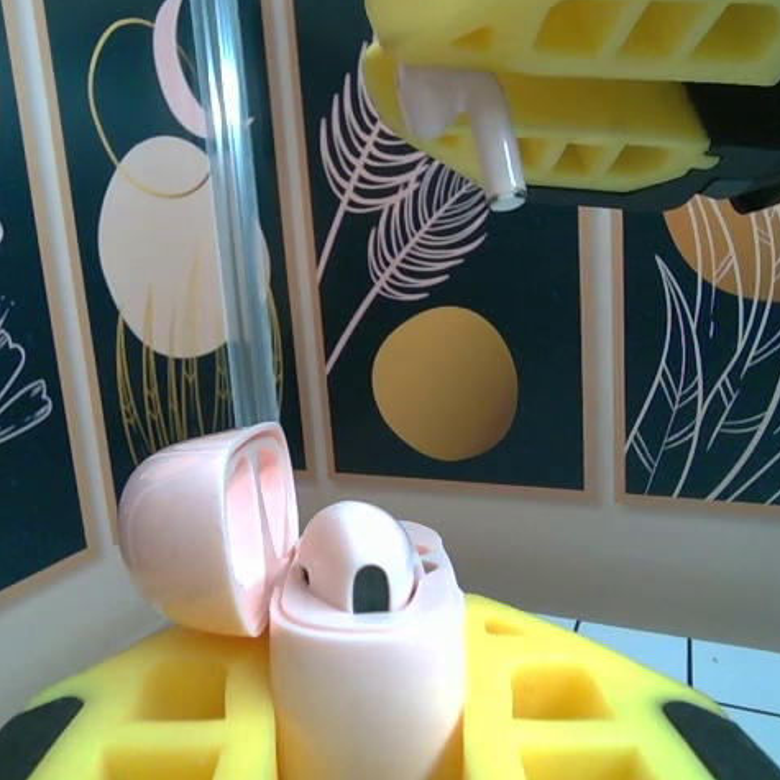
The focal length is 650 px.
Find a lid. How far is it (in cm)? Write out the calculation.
Location: (207, 509)
Endpoints: (198, 439), (220, 632)
Size in pixels = √((220 − 198)² + (632 − 439)²) = 194 px
Physical size ≈ 2.0 cm
Depth = focal length × physical size / size in pixels = 650 × 2.0 / 194 = 6.7 cm
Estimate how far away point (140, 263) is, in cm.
69.5
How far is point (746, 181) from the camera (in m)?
0.124
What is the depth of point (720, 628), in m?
0.659
